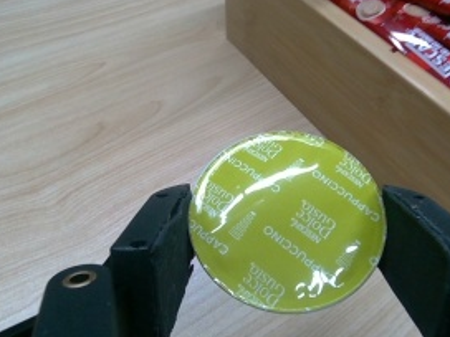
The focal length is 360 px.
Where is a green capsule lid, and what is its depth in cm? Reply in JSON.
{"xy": [287, 220], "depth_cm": 8.3}
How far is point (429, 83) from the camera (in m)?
0.16
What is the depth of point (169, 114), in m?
0.25
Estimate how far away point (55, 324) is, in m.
0.05
